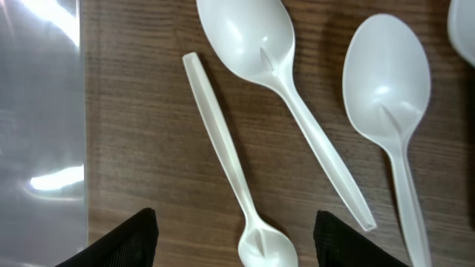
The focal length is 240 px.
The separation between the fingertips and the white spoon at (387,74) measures 9.3 centimeters.
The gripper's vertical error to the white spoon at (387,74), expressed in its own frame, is 5.0 centimeters up.
